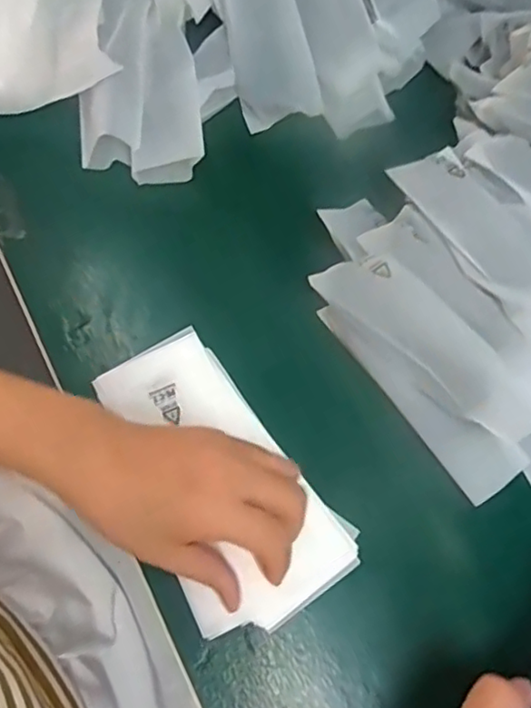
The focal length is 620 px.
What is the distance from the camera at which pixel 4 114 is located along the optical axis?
0.465 metres

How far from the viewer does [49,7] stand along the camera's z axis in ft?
1.547

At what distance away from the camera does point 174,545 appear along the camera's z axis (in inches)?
12.39

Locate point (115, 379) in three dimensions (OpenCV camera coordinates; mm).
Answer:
(-95, 18, 388)

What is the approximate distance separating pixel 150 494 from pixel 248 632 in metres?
0.113

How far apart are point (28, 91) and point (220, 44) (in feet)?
0.486

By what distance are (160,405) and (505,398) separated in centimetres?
20.9

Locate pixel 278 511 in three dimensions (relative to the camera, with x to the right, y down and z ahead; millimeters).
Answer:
(6, 84, 321)

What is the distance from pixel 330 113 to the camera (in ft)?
1.551

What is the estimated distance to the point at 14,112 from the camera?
18.30 inches

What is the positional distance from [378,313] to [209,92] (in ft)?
0.708

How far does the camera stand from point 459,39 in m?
0.497

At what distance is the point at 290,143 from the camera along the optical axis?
1.574 ft

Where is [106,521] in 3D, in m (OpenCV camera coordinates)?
(-0.080, 0.085, 0.304)

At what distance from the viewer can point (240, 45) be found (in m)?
0.479

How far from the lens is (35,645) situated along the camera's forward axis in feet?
1.106
